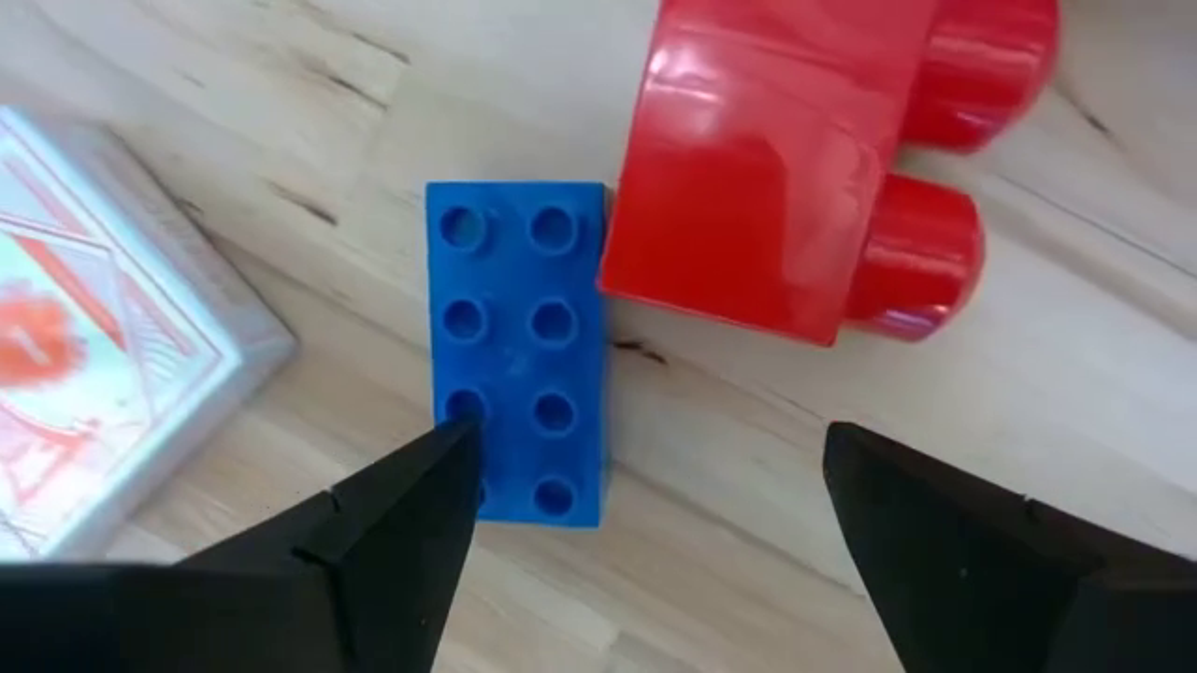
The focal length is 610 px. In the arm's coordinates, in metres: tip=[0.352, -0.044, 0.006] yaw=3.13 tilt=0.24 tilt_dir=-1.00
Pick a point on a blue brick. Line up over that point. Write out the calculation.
Blue brick: at (519, 365)
Going straight down, the gripper lands at: (660, 415)
Offset right in the image ~ -0.024 m
Offset up in the image ~ 0.015 m
Image right, in the arm's axes = (cos(yaw), sin(yaw)) = (cos(3.13), sin(3.13)) = (-1.000, 0.012)
Image up, in the arm's axes = (-sin(yaw), cos(yaw)) = (-0.012, -1.000)
Move = offset right * image right + offset up * image up = -0.024 * (-1.000, 0.012) + 0.015 * (-0.012, -1.000) = (0.024, -0.015) m
Target = tip + move = (0.352, -0.044) + (0.024, -0.015) = (0.376, -0.059) m
Length of the move = sqrt(0.024**2 + (-0.015)**2) = 0.028 m
Lined up to begin with (within 0.02 m)? 0.028 >= 0.02, so no
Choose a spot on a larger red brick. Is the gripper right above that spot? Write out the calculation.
Larger red brick: at (805, 159)
Going straight down, the gripper lands at: (660, 415)
Offset right in the image ~ 0.019 m
Offset up in the image ~ 0.047 m
Image right, in the arm's axes = (cos(yaw), sin(yaw)) = (cos(3.13), sin(3.13)) = (-1.000, 0.012)
Image up, in the arm's axes = (-sin(yaw), cos(yaw)) = (-0.012, -1.000)
Move = offset right * image right + offset up * image up = 0.019 * (-1.000, 0.012) + 0.047 * (-0.012, -1.000) = (-0.020, -0.047) m
Target = tip + move = (0.352, -0.044) + (-0.020, -0.047) = (0.332, -0.091) m
Length of the move = sqrt((-0.020)**2 + (-0.047)**2) = 0.051 m
Lined up (within 0.02 m)? 0.051 >= 0.02, so no
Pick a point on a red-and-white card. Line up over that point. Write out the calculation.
Red-and-white card: at (94, 374)
Going straight down, the gripper lands at: (660, 415)
Offset right in the image ~ -0.111 m
Offset up in the image ~ 0.010 m
Image right, in the arm's axes = (cos(yaw), sin(yaw)) = (cos(3.13), sin(3.13)) = (-1.000, 0.012)
Image up, in the arm's axes = (-sin(yaw), cos(yaw)) = (-0.012, -1.000)
Move = offset right * image right + offset up * image up = -0.111 * (-1.000, 0.012) + 0.010 * (-0.012, -1.000) = (0.111, -0.011) m
Target = tip + move = (0.352, -0.044) + (0.111, -0.011) = (0.463, -0.055) m
Length of the move = sqrt(0.111**2 + (-0.011)**2) = 0.112 m
Lined up to begin with (within 0.02 m)? 0.112 >= 0.02, so no
